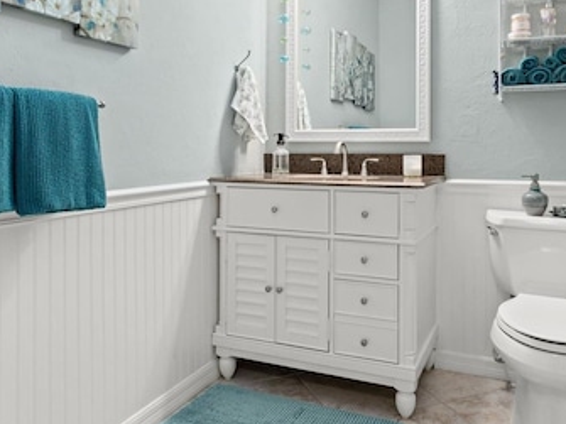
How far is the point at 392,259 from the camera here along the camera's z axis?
79.3 inches

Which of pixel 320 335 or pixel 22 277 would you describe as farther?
pixel 320 335

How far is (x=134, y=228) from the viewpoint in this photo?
1890 millimetres

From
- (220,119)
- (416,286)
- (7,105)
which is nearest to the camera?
(7,105)

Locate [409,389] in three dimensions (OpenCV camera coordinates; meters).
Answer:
(0.50, 0.68, 2.03)

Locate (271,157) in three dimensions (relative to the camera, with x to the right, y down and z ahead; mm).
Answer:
(-62, -310, 2804)

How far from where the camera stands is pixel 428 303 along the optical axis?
7.53ft

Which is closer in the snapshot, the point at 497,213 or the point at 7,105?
the point at 7,105

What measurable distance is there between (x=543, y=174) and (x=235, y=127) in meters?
1.48

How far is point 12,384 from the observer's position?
151cm

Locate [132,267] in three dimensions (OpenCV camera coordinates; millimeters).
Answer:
(-543, 194, 1898)

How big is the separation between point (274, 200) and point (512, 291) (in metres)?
1.07

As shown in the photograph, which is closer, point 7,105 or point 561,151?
point 7,105

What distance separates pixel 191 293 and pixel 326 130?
1.08 m

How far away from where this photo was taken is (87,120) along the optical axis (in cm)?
152

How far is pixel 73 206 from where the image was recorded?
4.88ft

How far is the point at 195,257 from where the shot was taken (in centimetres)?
225

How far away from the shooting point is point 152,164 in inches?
77.6

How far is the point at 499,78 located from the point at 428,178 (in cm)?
57

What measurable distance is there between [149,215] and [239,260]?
0.50 metres

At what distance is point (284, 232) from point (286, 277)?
0.64ft

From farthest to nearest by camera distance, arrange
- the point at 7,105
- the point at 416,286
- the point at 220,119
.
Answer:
the point at 220,119
the point at 416,286
the point at 7,105

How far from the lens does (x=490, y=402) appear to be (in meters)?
2.19
